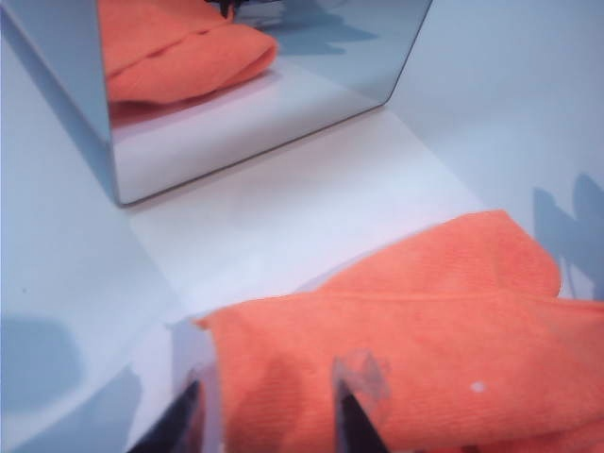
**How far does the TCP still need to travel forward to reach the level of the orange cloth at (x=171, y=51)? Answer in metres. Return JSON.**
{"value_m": 0.087}

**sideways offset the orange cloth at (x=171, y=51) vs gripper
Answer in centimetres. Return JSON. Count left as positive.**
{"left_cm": 3.7}

